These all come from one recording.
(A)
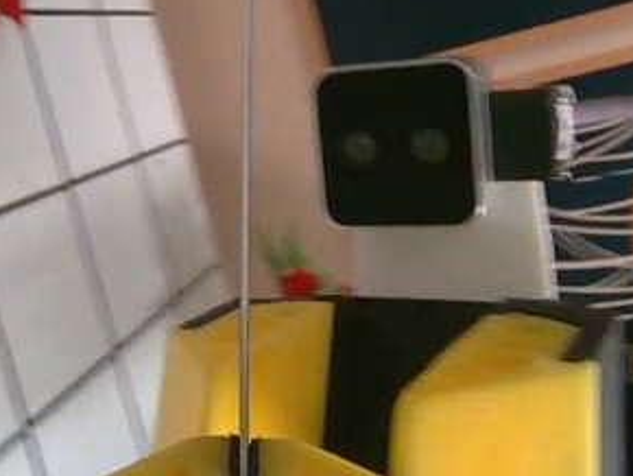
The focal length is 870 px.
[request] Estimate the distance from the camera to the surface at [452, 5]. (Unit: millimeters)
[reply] Around 664 mm
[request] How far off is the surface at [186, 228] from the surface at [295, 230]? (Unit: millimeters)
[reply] Around 117 mm
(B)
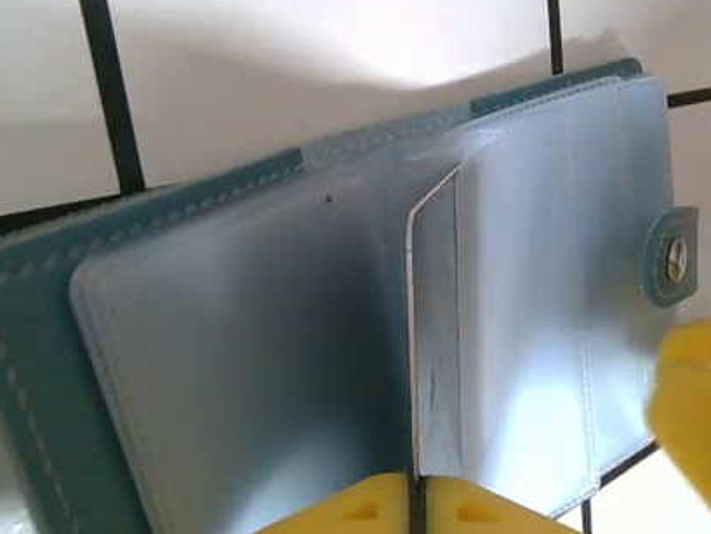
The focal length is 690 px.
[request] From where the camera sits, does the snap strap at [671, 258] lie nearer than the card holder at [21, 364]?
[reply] No
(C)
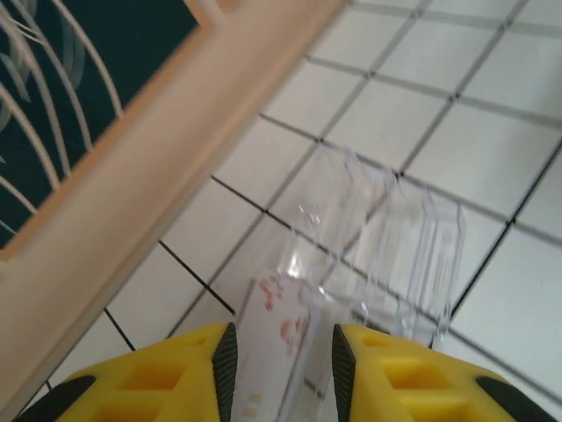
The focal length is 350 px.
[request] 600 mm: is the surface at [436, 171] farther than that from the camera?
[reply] No
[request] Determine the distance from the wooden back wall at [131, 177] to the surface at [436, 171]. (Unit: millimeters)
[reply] Around 325 mm
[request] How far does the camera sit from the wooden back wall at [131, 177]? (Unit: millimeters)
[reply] Around 398 mm
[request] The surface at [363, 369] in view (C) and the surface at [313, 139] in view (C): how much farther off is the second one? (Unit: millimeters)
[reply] Around 323 mm
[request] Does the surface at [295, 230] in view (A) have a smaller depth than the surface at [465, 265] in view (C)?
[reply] No
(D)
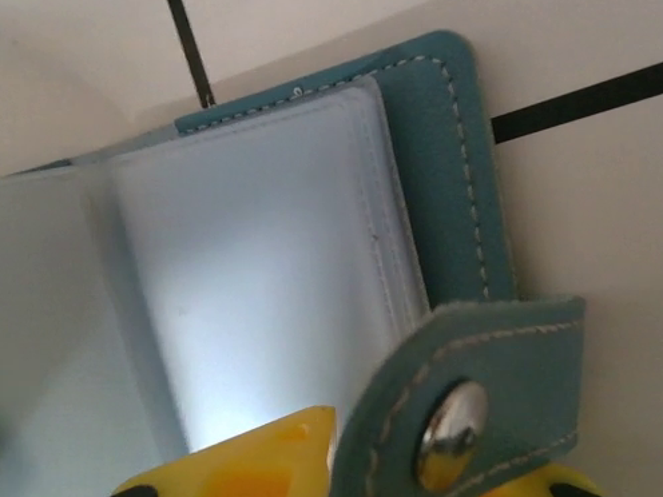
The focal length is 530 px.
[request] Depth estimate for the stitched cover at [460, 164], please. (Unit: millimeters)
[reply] Around 78 mm
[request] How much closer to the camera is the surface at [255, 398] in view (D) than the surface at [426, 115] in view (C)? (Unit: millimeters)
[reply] 239 mm
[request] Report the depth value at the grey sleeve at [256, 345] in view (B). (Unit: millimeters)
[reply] Around 112 mm
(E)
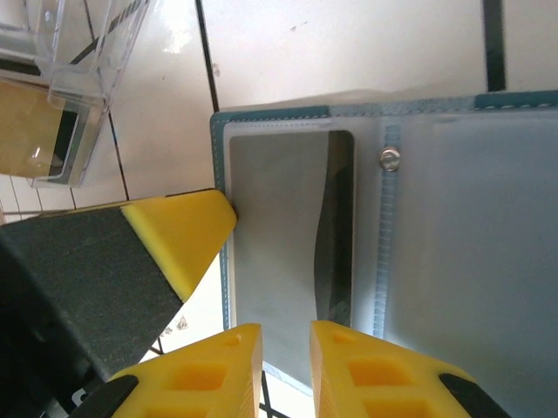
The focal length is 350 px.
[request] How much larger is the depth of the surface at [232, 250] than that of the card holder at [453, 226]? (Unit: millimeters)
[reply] Around 56 mm
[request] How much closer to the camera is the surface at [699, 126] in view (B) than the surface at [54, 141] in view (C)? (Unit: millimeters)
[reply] 136 mm
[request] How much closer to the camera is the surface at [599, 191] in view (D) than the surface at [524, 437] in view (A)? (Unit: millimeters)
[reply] 64 mm
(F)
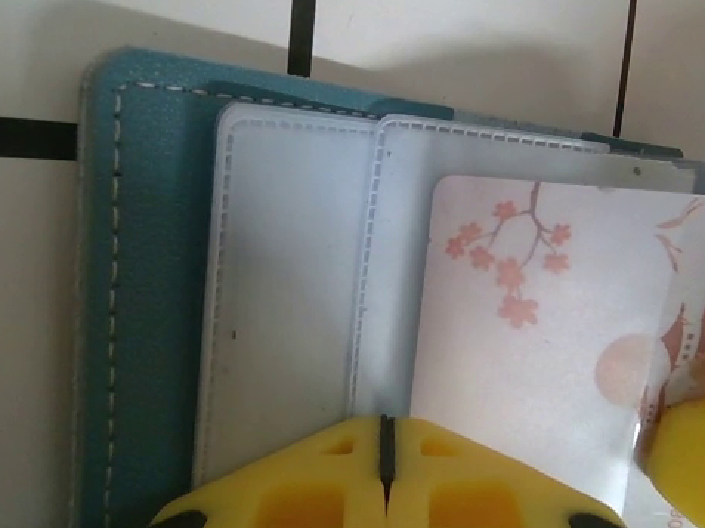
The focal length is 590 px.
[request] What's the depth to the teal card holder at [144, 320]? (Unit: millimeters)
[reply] Around 68 mm
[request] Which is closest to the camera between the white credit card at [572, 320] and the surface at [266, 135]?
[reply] The surface at [266, 135]
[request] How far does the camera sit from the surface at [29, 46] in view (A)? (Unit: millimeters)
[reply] Around 463 mm
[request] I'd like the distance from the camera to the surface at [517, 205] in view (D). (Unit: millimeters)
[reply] Around 79 mm
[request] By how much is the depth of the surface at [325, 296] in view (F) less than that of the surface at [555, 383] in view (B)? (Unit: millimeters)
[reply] 71 mm
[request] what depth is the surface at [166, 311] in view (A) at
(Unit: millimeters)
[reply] Around 572 mm
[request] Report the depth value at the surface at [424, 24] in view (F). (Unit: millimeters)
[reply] Around 94 mm
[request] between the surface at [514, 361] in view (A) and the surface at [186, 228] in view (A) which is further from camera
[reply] The surface at [186, 228] in view (A)
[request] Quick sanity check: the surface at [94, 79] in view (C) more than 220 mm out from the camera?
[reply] Yes
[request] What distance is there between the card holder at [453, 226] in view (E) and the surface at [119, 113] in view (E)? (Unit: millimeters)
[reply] Around 185 mm
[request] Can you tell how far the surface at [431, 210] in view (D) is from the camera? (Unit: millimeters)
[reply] Around 81 mm
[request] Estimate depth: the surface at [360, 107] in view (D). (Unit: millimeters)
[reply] Around 80 mm
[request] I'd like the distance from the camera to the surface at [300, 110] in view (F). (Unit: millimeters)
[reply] Around 73 mm
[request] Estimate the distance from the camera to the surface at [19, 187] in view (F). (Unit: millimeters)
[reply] Around 61 mm
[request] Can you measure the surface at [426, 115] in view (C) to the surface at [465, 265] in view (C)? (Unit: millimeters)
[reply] Around 158 mm
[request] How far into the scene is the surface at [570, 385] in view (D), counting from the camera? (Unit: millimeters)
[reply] Around 79 mm
